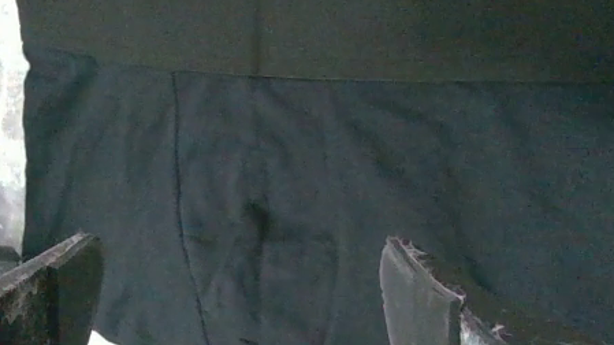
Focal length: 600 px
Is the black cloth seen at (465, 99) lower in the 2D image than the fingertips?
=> No.
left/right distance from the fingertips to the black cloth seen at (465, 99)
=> 8 centimeters to the right.
